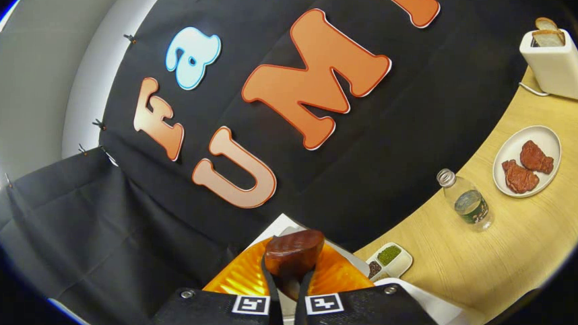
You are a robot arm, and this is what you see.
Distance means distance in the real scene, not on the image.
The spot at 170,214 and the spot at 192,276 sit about 34.7 cm from each other.
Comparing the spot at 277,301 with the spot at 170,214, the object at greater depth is the spot at 170,214.
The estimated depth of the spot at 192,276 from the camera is 69.7 cm.
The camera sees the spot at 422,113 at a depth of 52.6 cm.
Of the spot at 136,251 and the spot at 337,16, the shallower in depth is the spot at 337,16.
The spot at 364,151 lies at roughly 61.3 cm from the camera.
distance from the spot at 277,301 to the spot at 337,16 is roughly 66.5 cm
